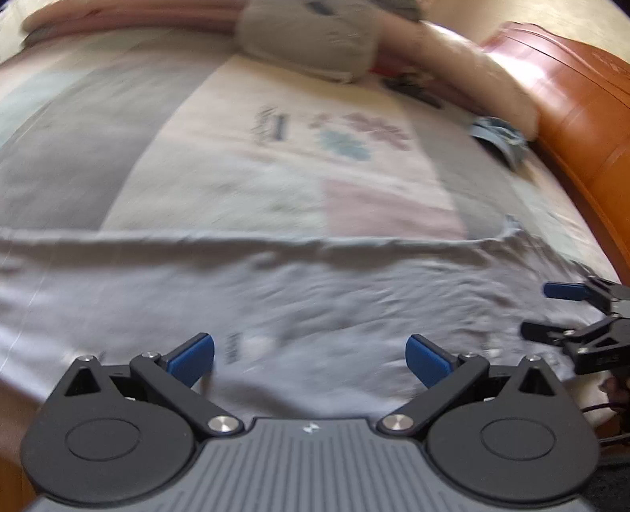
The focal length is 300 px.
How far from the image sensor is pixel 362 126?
1.343 ft

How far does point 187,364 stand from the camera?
0.349ft

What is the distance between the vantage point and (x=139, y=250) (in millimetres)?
165

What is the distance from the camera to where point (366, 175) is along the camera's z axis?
31.5cm

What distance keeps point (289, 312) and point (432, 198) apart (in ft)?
0.81

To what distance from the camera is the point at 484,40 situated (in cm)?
124.6

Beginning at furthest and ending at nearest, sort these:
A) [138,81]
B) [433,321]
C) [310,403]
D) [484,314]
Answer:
[138,81]
[484,314]
[433,321]
[310,403]

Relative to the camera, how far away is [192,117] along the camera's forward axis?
285 millimetres

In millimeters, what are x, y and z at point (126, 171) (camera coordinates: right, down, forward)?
(-158, -73, 206)

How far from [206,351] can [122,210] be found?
0.13 metres

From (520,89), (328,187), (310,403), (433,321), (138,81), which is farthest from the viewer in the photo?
(520,89)

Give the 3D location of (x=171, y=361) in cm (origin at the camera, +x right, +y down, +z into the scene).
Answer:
(-5.3, 3.9, 9.5)

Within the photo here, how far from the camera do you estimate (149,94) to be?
11.70 inches

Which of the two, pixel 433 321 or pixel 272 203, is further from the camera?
pixel 272 203

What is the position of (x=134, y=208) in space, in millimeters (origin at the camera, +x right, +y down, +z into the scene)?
(-133, -36, 187)

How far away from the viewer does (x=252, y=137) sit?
29.3cm

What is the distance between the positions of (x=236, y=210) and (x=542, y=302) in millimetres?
358

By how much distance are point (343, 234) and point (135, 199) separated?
16.8cm

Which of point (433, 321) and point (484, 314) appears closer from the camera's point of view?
point (433, 321)

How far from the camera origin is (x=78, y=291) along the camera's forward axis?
0.14 meters

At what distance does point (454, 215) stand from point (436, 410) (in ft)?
1.03

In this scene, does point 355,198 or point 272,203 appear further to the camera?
point 355,198

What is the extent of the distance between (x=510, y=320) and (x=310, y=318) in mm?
206
